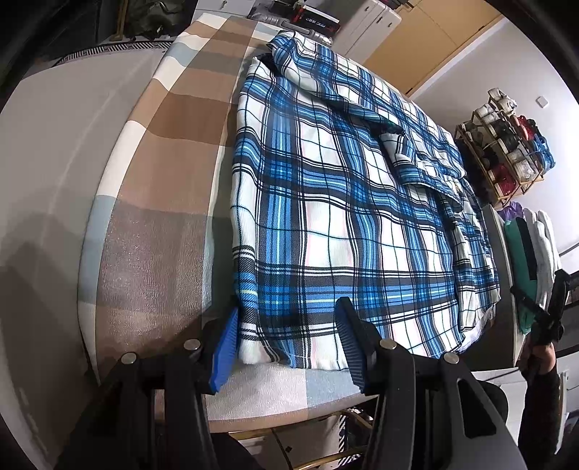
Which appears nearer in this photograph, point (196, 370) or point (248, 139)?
point (196, 370)

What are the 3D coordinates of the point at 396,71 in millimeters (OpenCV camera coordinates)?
(954, -1561, 1361)

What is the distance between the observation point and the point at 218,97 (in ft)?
0.50

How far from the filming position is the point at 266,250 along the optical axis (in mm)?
126

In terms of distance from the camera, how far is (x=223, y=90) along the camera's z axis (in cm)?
15.7

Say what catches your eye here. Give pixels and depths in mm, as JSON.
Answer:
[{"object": "plaid shirt", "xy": [337, 203], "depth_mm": 156}]

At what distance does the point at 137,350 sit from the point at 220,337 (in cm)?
5.0

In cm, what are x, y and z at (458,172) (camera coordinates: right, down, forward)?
(32.5, -14.3, 32.3)

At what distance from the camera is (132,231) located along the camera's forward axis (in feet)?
0.32

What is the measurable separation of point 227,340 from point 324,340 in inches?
2.47

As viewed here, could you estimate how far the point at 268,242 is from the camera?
128 millimetres

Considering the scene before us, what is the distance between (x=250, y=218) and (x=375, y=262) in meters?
0.10

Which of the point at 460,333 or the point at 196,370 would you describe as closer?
the point at 196,370

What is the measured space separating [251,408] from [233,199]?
116 mm

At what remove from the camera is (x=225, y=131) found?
5.60 inches

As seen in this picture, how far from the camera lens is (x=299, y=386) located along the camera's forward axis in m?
0.11

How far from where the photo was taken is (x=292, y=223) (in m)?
0.14

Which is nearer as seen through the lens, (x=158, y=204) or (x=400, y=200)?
(x=158, y=204)
